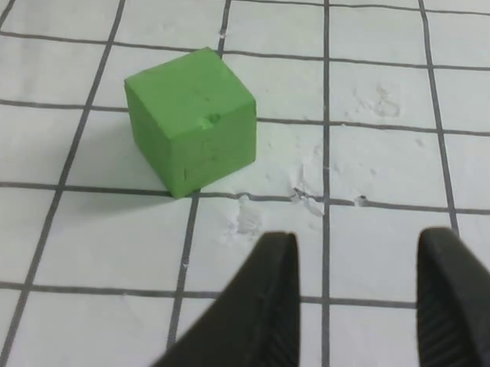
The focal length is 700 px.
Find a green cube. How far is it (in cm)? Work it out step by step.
Position in the image: (191, 102)
Edge pixels: (167, 63), (221, 176)
Size in pixels = √((221 - 167)² + (176 - 63)²) = 125 px
Actual size ≈ 4.6 cm
Distance from the camera = focal length × actual size / size in pixels = 700 × 4.6 / 125 = 25.8 cm
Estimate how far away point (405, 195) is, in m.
0.265
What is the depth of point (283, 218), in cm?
25.3
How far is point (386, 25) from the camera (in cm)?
33.8
